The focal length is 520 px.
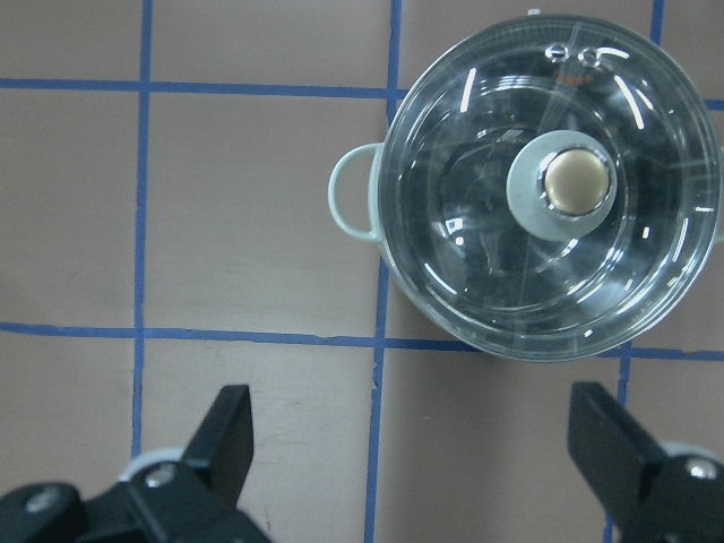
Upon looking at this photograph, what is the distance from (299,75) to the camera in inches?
20.33

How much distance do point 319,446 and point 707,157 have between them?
1.324ft

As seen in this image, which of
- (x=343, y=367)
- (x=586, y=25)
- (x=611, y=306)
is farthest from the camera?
(x=343, y=367)

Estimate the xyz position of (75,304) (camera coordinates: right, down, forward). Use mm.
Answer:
(-287, 31, 519)

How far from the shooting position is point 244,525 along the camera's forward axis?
8.6 cm

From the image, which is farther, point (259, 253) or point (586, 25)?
point (259, 253)

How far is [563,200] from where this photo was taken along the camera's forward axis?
1.009 ft

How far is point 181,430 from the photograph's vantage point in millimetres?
517

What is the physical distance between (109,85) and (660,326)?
59.1 cm

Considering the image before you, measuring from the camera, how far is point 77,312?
51.9 cm

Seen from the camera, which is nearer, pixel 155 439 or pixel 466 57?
pixel 466 57

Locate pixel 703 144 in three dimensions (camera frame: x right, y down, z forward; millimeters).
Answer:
(228, -87, 352)

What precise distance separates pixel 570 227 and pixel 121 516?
0.983 feet

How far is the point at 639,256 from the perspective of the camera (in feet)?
1.247

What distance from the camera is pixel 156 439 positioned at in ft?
1.696

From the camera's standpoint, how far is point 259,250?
1.694 feet

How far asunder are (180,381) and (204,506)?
0.458 m

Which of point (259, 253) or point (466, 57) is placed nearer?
point (466, 57)

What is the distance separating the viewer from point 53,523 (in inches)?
3.50

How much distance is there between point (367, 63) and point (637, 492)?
482 millimetres

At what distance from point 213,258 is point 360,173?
0.167 meters

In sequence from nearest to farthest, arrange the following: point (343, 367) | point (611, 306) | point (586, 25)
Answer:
point (586, 25)
point (611, 306)
point (343, 367)

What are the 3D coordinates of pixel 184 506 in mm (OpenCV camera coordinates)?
(-31, 40, 91)
